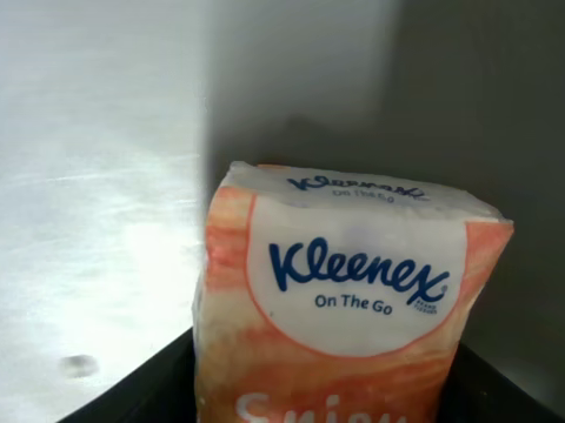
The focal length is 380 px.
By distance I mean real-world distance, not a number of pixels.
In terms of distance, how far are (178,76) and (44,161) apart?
3.5cm

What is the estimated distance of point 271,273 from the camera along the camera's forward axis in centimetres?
6.1

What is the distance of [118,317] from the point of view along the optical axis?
9.8cm

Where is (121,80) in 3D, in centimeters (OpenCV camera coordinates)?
(-3.3, -2.7, 8.0)

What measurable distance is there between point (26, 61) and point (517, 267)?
11.9 cm

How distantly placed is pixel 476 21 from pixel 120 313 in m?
0.104

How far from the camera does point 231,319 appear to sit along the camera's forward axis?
64 millimetres

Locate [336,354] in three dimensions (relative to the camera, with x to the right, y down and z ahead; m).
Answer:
(0.009, 0.024, 0.064)

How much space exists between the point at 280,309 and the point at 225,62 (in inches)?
1.97

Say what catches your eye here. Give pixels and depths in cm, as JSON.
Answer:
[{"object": "Kleenex pack", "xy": [344, 293], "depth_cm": 6.2}]

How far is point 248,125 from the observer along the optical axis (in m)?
0.082

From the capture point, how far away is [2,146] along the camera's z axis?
86 mm

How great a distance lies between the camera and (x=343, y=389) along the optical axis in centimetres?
6.6

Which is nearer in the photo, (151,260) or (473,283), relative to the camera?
(473,283)

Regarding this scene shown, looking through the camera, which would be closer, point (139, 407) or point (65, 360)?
point (139, 407)

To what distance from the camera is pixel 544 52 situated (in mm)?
75

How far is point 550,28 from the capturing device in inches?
2.92
